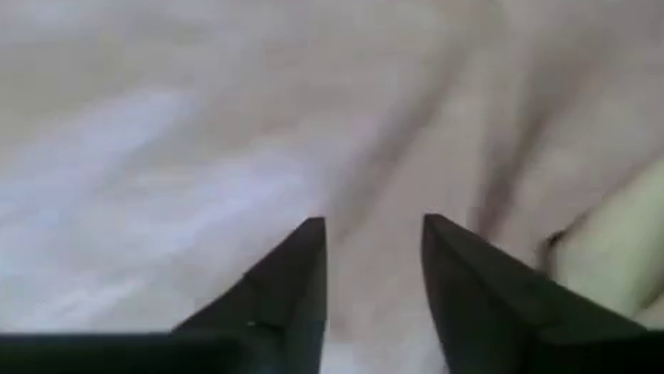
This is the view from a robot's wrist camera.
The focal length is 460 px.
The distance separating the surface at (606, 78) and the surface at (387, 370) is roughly 167 mm.
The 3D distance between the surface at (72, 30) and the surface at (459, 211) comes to 189 mm.
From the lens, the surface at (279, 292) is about 69 mm away.
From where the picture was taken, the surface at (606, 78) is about 199 mm away.
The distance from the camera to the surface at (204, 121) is 203 mm.
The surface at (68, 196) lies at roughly 209 mm from the camera.
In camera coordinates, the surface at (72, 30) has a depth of 196 mm.
